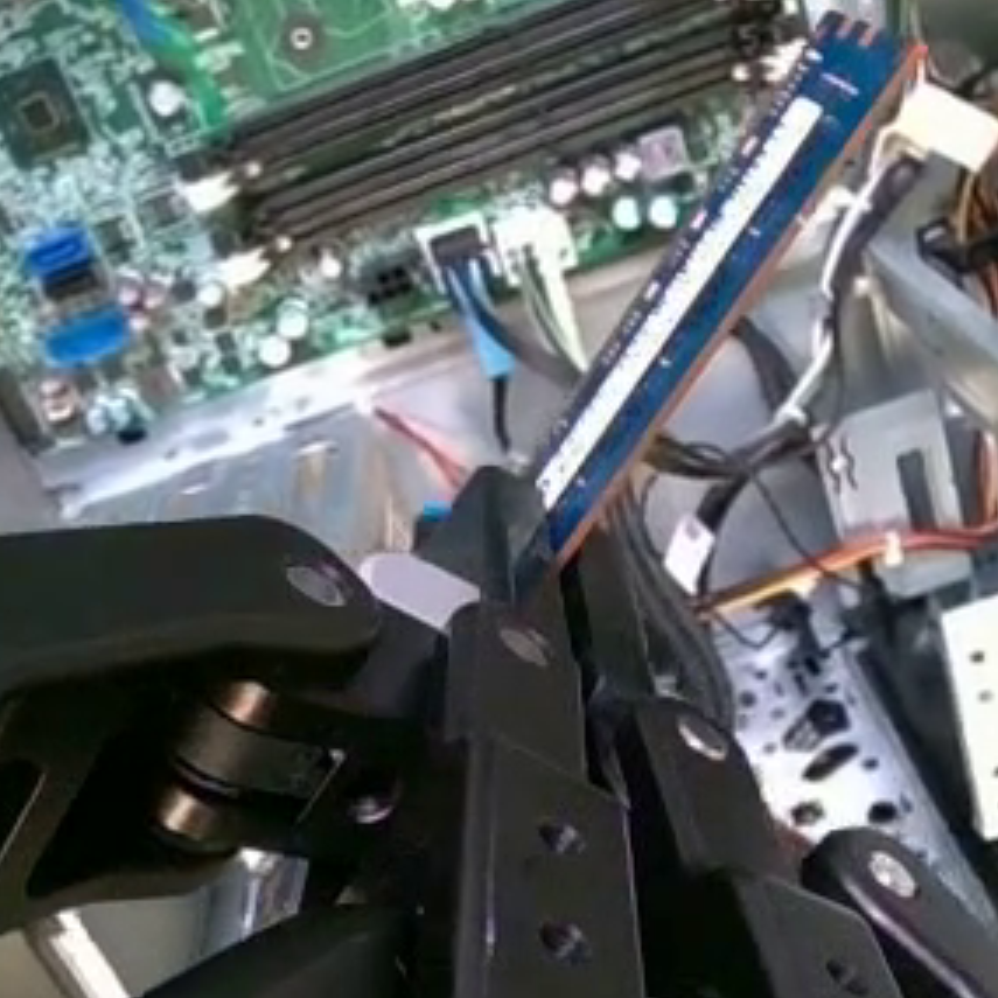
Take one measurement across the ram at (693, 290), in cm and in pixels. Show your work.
True size ≈ 5.6 cm
Endpoints: (543, 498), (884, 28)
Size in the image = √((884 - 543)² + (498 - 28)²) = 581 px
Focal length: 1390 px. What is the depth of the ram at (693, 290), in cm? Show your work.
Distance = focal length × true size / size in the image = 1390 × 5.6 / 581 = 13.4 cm
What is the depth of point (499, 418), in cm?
40.1
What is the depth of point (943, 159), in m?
0.375
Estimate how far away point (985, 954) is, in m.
0.111
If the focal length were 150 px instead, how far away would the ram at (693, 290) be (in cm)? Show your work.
Distance = focal length × true size / size in the image = 150 × 5.6 / 581 = 1.4 cm
